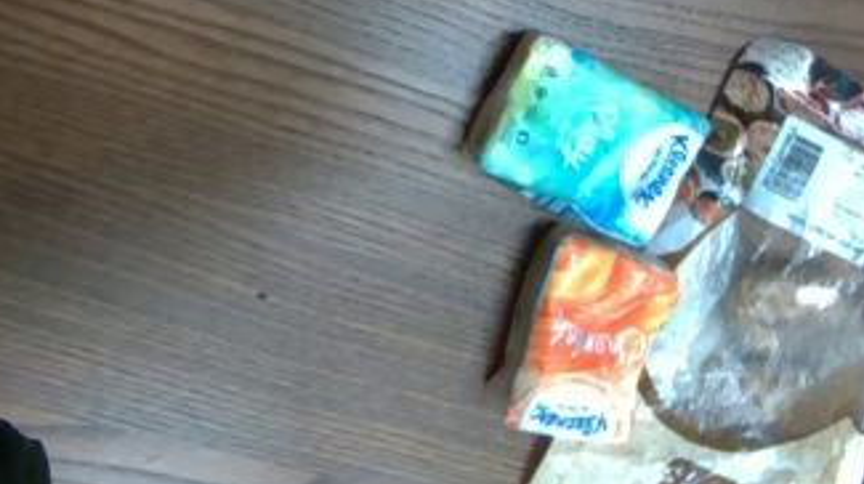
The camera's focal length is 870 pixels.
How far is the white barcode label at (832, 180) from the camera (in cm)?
32.4
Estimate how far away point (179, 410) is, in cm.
32.6
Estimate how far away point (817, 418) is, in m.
0.343
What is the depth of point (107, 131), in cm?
30.3
